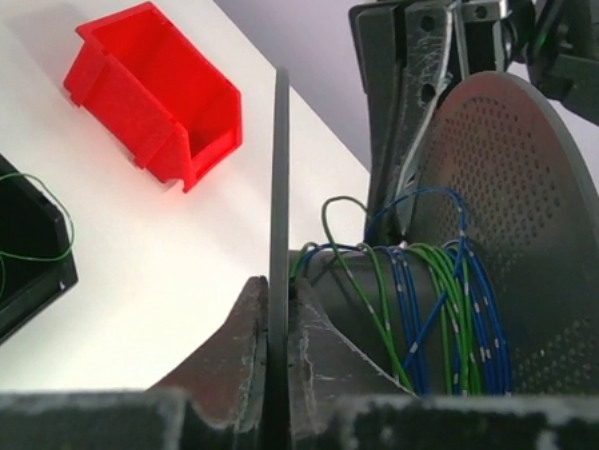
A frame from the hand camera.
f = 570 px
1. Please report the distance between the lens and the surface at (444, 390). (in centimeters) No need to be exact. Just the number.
16
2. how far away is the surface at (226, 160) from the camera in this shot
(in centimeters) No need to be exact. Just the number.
68
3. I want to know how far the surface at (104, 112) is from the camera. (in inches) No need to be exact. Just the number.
23
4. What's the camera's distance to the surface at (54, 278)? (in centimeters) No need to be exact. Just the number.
42
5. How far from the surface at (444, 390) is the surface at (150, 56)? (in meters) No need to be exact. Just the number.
0.58
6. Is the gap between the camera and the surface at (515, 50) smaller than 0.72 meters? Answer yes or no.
Yes
